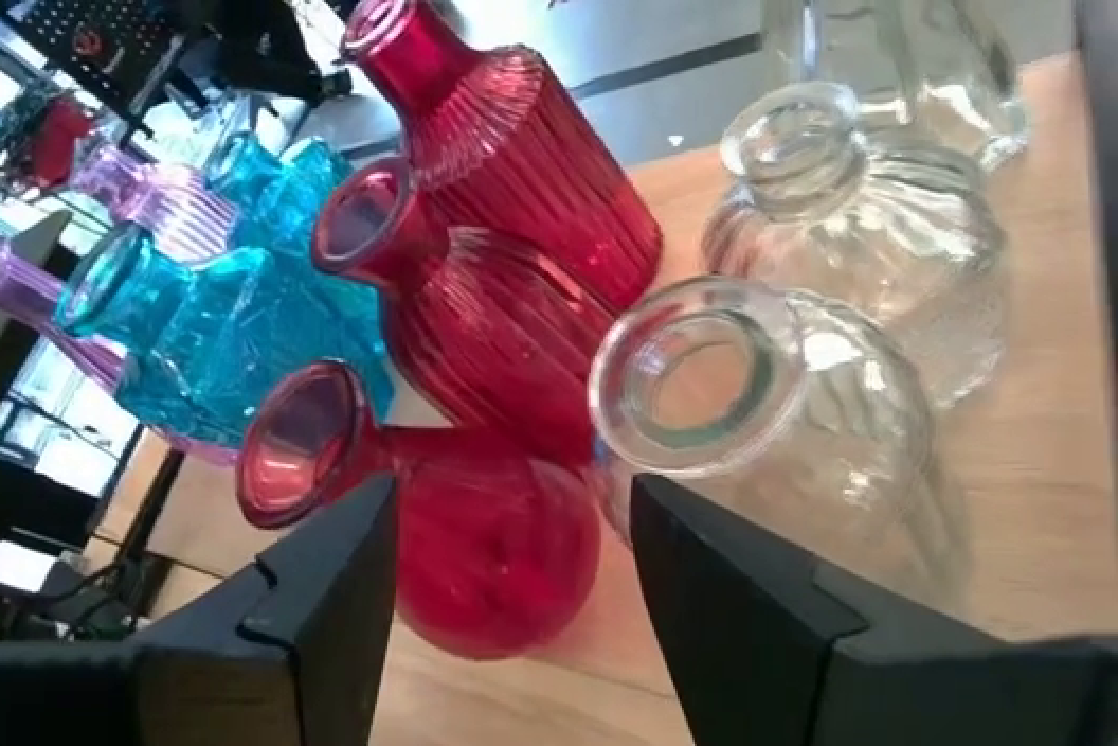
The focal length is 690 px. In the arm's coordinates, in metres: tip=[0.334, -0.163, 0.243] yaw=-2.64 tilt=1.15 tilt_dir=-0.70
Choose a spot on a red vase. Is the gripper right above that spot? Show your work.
Red vase: pixel (496, 569)
Where the gripper would land: (759, 651)
Error right in the picture: about -0.049 m
Error up in the picture: about 0.021 m
Picture right, in the arm's axes = (cos(yaw), sin(yaw)) = (cos(-2.64), sin(-2.64)) = (-0.877, -0.481)
Picture up, in the arm's axes = (-sin(yaw), cos(yaw)) = (0.481, -0.877)
Move = error right * picture right + error up * picture up = -0.049 * (-0.877, -0.481) + 0.021 * (0.481, -0.877) = (0.053, 0.005) m
Target = tip + move = (0.334, -0.163) + (0.053, 0.005) = (0.387, -0.158) m
Length of the move = sqrt(0.053^2 + 0.005^2) = 0.053 m
Lined up (within 0.02 m)? 0.053 >= 0.02, so no
